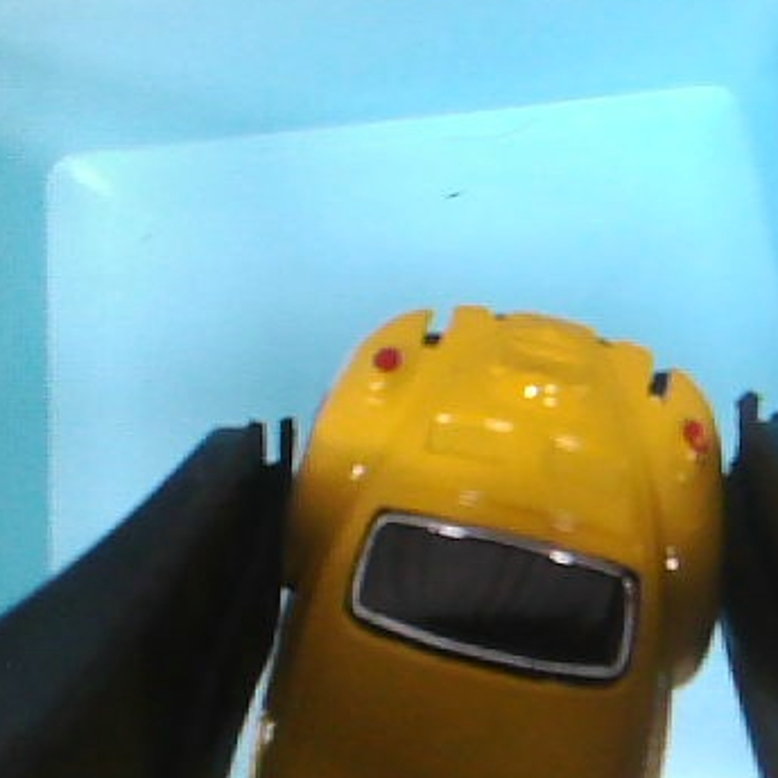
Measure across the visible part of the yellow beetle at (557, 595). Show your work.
Actual size ≈ 4.2 cm
Edges: (290, 559), (713, 617)
Apparent size = √((713 - 290)² + (617 - 559)²) = 427 px
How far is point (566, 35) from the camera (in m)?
0.309
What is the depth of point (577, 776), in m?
0.094
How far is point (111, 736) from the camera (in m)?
0.075
